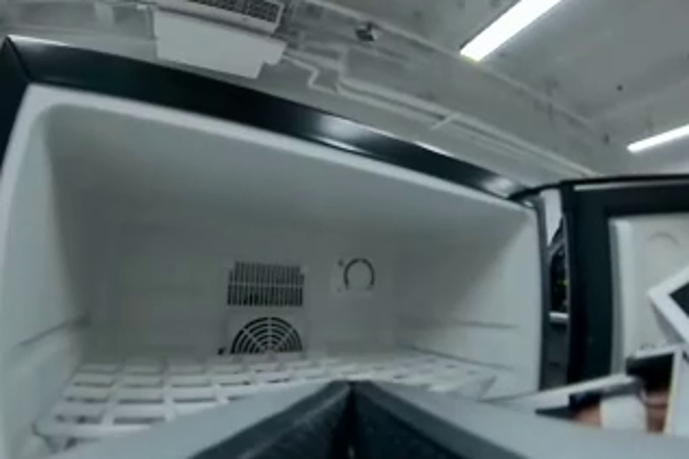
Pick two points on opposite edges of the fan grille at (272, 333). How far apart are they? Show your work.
True size: about 6.9 cm
Opposite edges: (234, 337), (297, 332)
Size in the image = sqrt((297 - 234)^2 + (337 - 332)^2) = 63 px
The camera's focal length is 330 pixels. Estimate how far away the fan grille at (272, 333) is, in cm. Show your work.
Distance = focal length * true size / size in the image = 330 * 6.9 / 63 = 36.1 cm
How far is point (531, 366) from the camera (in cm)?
25.7
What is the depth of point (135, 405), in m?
0.164
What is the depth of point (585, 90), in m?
3.195
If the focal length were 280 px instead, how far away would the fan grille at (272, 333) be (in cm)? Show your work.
Distance = focal length * true size / size in the image = 280 * 6.9 / 63 = 30.7 cm
